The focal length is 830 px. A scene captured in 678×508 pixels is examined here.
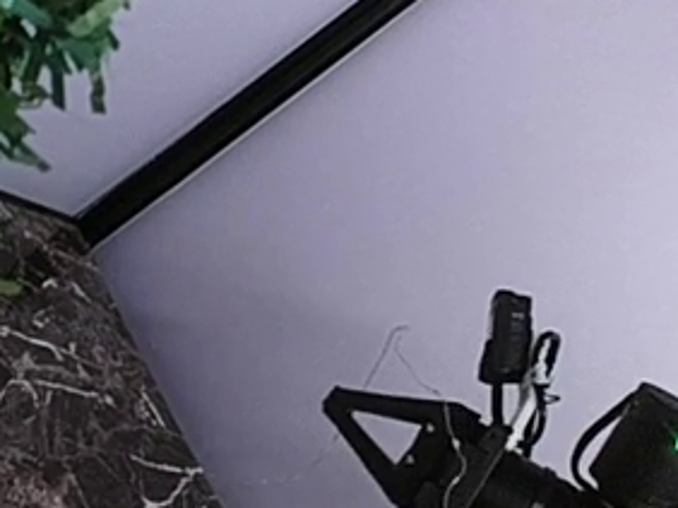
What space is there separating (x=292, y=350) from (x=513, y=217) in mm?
261

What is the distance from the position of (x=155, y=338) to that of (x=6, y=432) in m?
0.370

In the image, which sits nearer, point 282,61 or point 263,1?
point 263,1

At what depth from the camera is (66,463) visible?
58.1 cm

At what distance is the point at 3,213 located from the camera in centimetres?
72.4

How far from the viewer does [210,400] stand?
0.869m

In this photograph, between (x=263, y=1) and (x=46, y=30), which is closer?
(x=46, y=30)

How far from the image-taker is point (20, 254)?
708 millimetres

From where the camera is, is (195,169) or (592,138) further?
(195,169)

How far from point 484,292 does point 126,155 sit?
0.408m

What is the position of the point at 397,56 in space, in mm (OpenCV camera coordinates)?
(66, -212, 878)

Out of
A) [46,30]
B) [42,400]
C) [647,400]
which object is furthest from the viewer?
[42,400]

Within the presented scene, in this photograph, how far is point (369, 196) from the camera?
2.821 feet

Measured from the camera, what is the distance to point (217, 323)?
0.885 meters

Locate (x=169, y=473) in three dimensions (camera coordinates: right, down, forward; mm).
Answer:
(-147, 198, 714)

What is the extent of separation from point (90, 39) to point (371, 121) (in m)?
0.799

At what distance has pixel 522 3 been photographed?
843mm

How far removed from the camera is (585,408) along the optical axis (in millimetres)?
751

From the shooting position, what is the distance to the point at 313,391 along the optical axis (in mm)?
836

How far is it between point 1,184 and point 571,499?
61.5cm

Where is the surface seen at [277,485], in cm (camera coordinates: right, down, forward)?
(-5.8, 23.7, 82.7)

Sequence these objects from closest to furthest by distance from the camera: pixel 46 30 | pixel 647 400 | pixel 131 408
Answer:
pixel 46 30
pixel 647 400
pixel 131 408

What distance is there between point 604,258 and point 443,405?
1.254 ft
